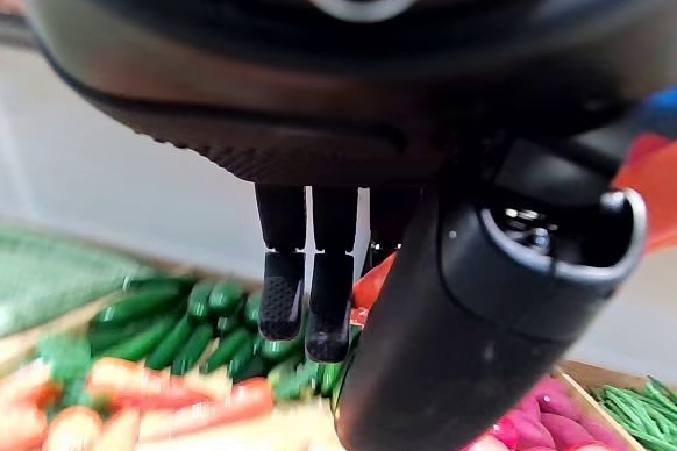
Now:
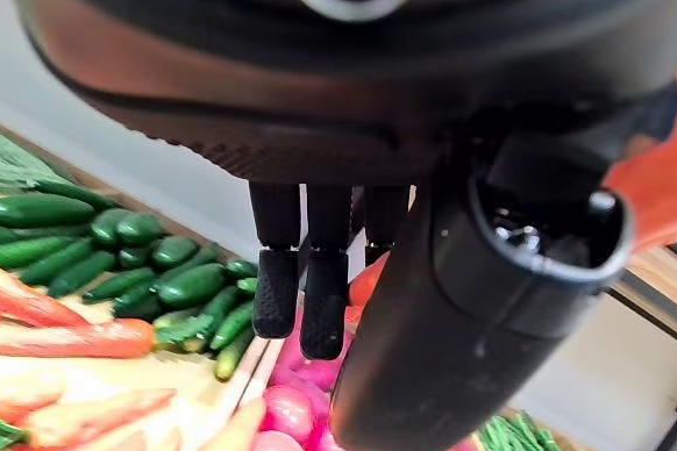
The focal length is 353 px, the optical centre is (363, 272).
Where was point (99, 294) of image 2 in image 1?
[212, 364]
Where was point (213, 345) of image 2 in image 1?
[325, 387]
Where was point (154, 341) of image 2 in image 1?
[273, 396]
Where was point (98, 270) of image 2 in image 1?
[204, 342]
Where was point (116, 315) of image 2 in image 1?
[233, 380]
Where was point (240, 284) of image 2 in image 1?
hidden
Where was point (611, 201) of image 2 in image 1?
on the gripper
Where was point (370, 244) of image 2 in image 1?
on the gripper
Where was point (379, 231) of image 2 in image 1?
on the gripper
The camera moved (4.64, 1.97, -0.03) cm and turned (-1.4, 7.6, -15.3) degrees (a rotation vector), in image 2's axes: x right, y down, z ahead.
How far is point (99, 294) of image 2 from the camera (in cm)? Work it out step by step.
Same point in image 1: (212, 364)
Lens distortion: small
Corrected for the turn = (212, 364) rotated by (1.4, -7.6, 15.3) degrees = (135, 309)
Disparity in x = 135 - 99 = 36 px
Pixels from centre = 135 - 363 = -228 px
Depth = (focal length * move right - pixels from centre * move ahead) / disparity = (353 * 4.64 - (-228) * (-0.03)) / 36 = (1637.92 - 6.84) / 36 = 1631.08 / 36 = 45.3 cm
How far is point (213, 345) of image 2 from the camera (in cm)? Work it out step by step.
Same point in image 1: (325, 387)
Lens distortion: small
Corrected for the turn = (325, 387) rotated by (1.4, -7.6, 15.3) degrees = (249, 360)
Disparity in x = 249 - 213 = 36 px
Pixels from centre = 249 - 363 = -114 px
Depth = (focal length * move right - pixels from centre * move ahead) / disparity = (353 * 4.64 - (-114) * (-0.03)) / 36 = (1637.92 - 3.42) / 36 = 1634.5 / 36 = 45.4 cm
